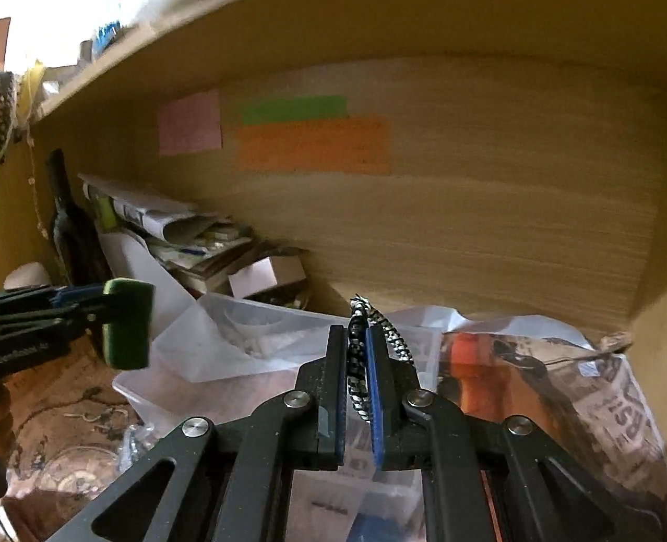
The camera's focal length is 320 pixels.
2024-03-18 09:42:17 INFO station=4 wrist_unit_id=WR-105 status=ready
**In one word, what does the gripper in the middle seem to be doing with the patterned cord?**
Holding

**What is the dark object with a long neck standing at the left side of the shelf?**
A dark bottle

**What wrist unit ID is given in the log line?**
WR-105

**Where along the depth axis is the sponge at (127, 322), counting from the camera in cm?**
17.8

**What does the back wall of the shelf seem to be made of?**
It seems to be made of wood or a wood-look board.

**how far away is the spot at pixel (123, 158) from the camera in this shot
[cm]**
46.6

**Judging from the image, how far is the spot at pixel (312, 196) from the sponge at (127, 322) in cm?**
26.5

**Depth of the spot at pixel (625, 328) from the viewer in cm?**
26.4

